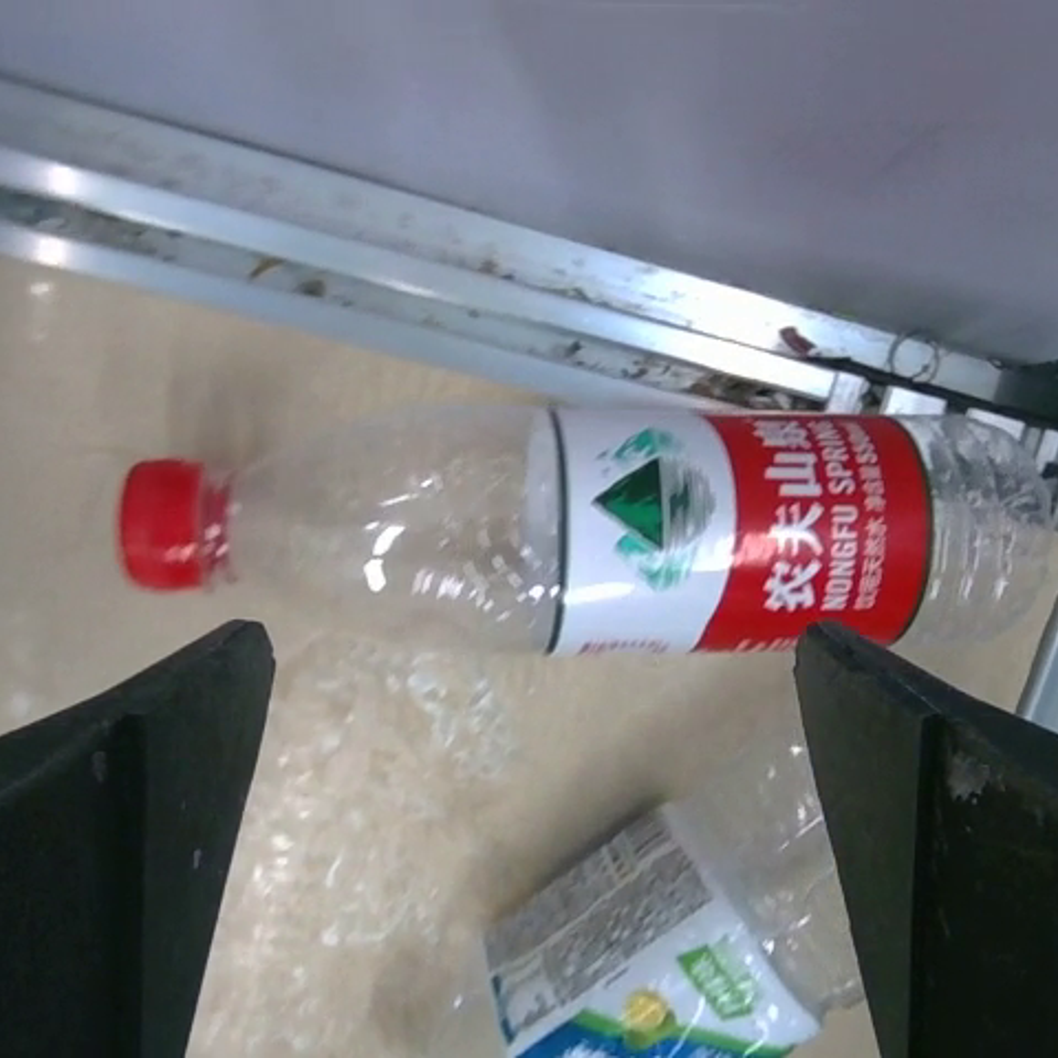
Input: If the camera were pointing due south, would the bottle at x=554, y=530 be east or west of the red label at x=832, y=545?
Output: east
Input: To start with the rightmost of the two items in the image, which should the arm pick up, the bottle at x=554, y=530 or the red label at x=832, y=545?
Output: the red label
